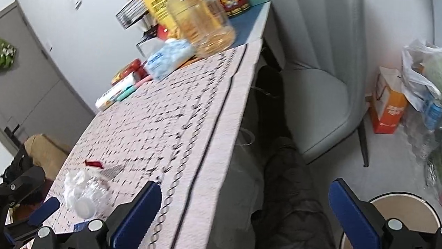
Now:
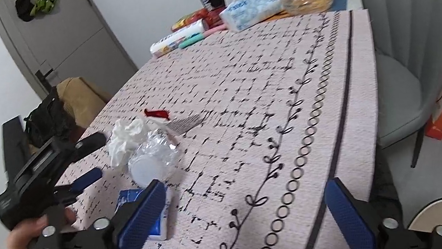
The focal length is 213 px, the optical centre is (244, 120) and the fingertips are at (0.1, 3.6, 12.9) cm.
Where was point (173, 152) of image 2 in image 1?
[104, 194]
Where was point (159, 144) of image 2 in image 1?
[94, 189]
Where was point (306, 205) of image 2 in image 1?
[171, 223]
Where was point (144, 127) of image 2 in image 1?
[86, 177]
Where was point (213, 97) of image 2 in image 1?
[131, 147]
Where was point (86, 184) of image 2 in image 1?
[44, 216]
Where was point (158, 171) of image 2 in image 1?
[95, 208]
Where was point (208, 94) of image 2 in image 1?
[129, 145]
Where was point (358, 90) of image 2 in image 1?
[223, 127]
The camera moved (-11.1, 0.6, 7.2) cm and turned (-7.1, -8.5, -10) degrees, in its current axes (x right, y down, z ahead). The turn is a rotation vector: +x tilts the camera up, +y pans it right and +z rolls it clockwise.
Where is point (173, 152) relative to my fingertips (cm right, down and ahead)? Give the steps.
Same point in image 1: (104, 194)
Lens distortion: too large to triangulate
Depth by eye ~ 24.1 cm
Right of the camera ~ -8.4 cm
Down from the camera ~ 3.8 cm
Offset = (right, down, depth) - fingertips = (-8.4, 3.8, 24.1) - (0.1, 3.6, 12.9) = (-8.5, 0.2, 11.2) cm
Between the fingers? no
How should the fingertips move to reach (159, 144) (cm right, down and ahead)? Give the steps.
Same point in image 1: (94, 189)
Lens distortion: too large to triangulate
Depth by eye ~ 24.1 cm
Right of the camera ~ -10.1 cm
Down from the camera ~ 2.9 cm
Offset = (right, down, depth) - fingertips = (-10.1, 2.9, 24.1) - (0.1, 3.6, 12.9) = (-10.2, -0.7, 11.2) cm
Between the fingers? no
